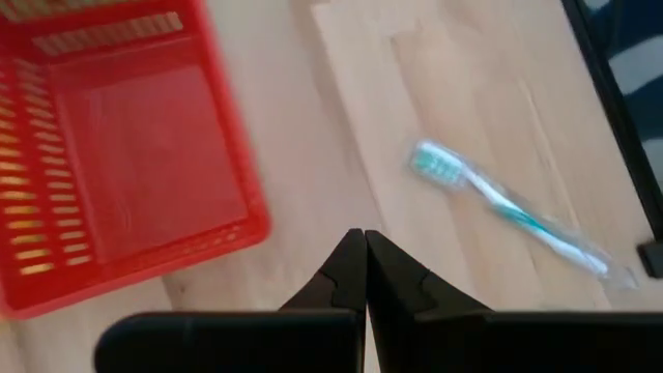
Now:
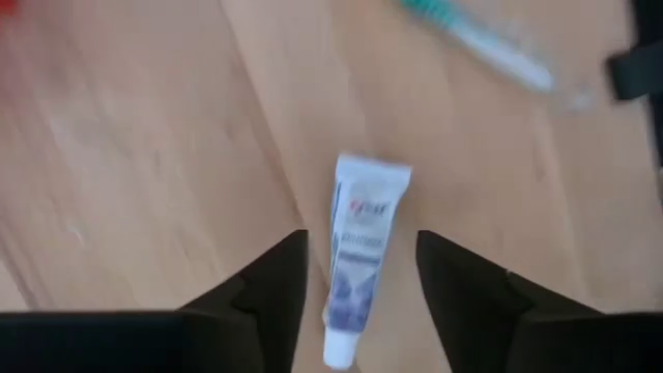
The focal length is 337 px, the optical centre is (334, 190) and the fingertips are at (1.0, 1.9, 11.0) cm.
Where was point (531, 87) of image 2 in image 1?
[596, 275]
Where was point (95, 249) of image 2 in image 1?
out of view
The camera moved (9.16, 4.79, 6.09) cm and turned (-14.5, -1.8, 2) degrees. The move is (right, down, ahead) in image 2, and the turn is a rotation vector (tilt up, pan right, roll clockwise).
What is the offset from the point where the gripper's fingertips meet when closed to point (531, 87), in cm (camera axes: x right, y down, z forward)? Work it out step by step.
Same point in image 1: (596, 275)
Lens distortion: small
Without the rotation = (596, 275) rotated by (14.5, 1.8, -2) degrees = (607, 180)
Disparity in y = 180 - 87 = 93 px
Pixels from centre = 180 - 190 = -10 px
Depth = (focal length · move down - pixels from centre · move ahead) / disparity = (337 · 4.79 - (-10) · 6.09) / 93 = (1614.23 - (-60.9)) / 93 = 1675.13 / 93 = 18.0 cm
Right of the camera ≈ 10.7 cm
Down from the camera ≈ -5.6 cm
From the fingertips = (right, down, depth) - fingertips = (10.7, -5.6, 18.0) - (1.0, 1.9, 11.0) = (9.7, -7.5, 7.0) cm
Between the fingers? no
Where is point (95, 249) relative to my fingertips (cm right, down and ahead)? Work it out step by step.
Same point in image 1: out of view, so can't triangulate
Estimated depth ≈ 16.1 cm
Right of the camera ≈ -11.6 cm
Down from the camera ≈ 2.8 cm
From the fingertips = (right, down, depth) - fingertips = (-11.6, 2.8, 16.1) - (1.0, 1.9, 11.0) = (-12.6, 0.9, 5.1) cm
Between the fingers? no
